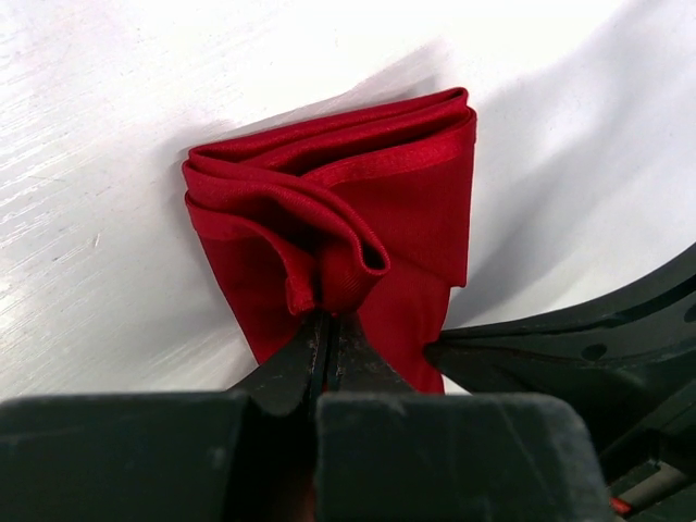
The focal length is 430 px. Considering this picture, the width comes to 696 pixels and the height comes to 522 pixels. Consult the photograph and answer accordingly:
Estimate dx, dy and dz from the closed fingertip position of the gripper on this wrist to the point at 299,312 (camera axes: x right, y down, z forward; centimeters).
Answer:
(-1.0, -0.2, -2.0)

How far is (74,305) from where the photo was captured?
117 mm

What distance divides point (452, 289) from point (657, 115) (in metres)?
0.149

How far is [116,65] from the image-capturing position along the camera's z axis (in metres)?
0.097

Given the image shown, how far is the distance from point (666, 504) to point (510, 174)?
13.2 centimetres

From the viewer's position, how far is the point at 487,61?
15.1 cm

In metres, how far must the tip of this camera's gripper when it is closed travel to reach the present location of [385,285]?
0.025

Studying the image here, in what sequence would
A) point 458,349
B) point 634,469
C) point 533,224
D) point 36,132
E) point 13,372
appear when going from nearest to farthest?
1. point 36,132
2. point 13,372
3. point 634,469
4. point 458,349
5. point 533,224

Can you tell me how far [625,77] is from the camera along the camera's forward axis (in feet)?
0.641

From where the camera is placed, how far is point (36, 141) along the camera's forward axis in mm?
96

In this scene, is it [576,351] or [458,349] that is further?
[458,349]

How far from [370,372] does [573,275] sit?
0.220 meters

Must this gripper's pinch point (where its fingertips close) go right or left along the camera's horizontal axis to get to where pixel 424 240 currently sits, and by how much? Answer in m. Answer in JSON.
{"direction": "right", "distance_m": 0.034}

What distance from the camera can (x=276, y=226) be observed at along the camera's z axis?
125 mm

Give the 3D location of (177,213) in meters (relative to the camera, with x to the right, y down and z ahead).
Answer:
(-0.049, -0.015, 0.120)

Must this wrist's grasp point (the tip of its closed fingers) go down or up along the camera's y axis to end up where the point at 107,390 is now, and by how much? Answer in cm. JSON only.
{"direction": "down", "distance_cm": 2.3}

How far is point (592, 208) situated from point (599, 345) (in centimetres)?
11.3

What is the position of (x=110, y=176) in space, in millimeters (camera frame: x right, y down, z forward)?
(-61, -23, 107)

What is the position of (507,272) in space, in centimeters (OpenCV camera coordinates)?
(8.1, 0.3, 22.1)

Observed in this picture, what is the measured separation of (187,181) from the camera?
11.3cm

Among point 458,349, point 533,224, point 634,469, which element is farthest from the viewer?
point 533,224

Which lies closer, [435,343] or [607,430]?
[607,430]

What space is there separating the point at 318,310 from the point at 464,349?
0.084m

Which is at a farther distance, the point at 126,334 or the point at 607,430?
the point at 607,430

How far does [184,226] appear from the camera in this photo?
12.3cm

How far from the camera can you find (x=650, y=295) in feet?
0.473

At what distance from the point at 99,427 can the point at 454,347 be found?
173 mm
